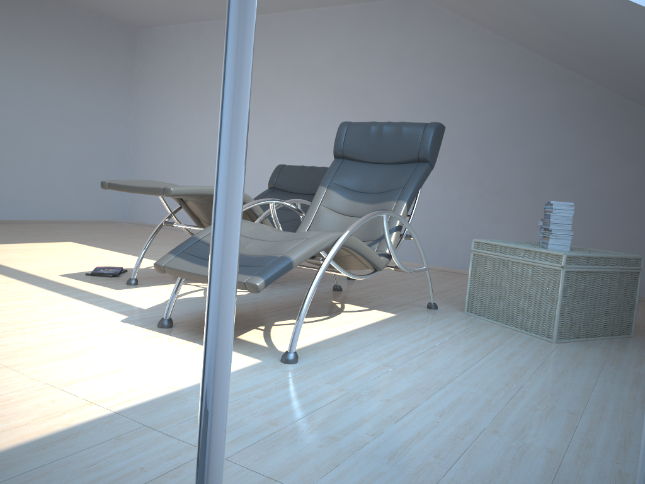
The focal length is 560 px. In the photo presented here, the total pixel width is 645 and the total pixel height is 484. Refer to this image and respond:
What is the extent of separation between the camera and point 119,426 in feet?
5.40

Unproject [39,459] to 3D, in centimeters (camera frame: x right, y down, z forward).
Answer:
(-72, 55, 142)

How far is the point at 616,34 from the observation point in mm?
3201

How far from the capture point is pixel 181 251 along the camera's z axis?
8.70 feet

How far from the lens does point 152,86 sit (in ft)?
27.3

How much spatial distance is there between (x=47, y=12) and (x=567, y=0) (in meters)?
6.64

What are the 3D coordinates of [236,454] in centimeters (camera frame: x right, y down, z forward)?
(-24, 58, 154)

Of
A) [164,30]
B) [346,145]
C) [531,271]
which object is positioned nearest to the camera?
[531,271]

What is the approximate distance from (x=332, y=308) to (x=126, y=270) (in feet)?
5.66

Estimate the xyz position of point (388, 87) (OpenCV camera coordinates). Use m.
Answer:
(0.74, -1.75, 6.31)

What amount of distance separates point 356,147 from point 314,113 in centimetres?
316

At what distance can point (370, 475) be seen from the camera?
148 cm

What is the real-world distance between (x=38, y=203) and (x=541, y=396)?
23.2 feet

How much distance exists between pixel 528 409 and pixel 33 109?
23.8ft

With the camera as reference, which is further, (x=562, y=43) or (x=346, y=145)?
(x=562, y=43)

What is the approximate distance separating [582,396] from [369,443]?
3.62 ft

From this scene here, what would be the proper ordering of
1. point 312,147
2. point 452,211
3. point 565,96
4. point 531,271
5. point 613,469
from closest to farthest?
point 613,469 → point 531,271 → point 565,96 → point 452,211 → point 312,147

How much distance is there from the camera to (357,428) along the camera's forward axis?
5.83 ft

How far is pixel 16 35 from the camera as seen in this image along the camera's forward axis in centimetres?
694

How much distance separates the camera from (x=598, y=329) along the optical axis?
3337mm

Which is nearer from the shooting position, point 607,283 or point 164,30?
point 607,283

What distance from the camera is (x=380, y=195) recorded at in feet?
11.7

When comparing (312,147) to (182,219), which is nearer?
(312,147)
